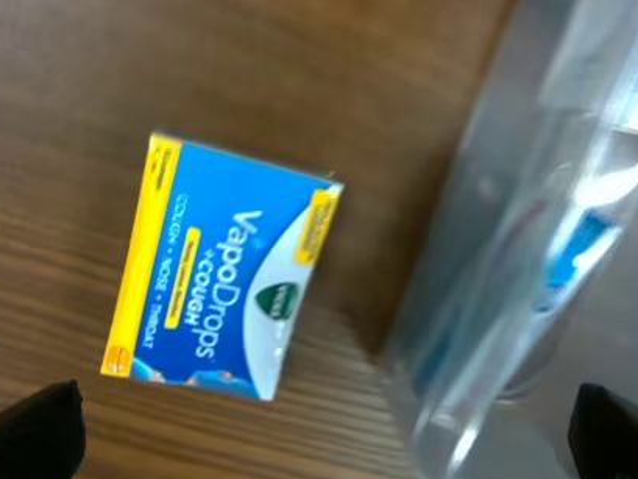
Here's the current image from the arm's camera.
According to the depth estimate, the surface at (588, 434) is 3.5 in from the camera.
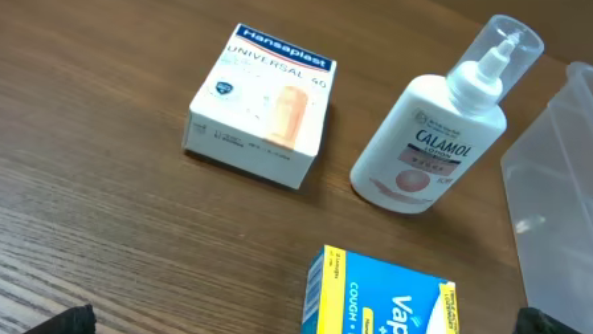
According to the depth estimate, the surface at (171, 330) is 8.1 in from the camera.
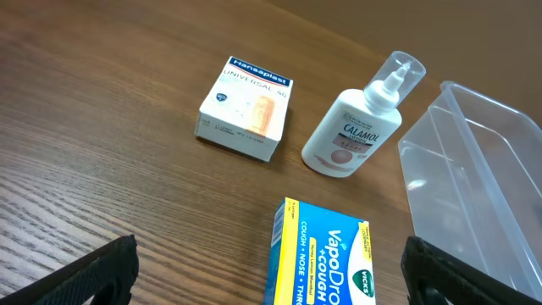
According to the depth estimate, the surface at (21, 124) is 8.9 in from the camera.
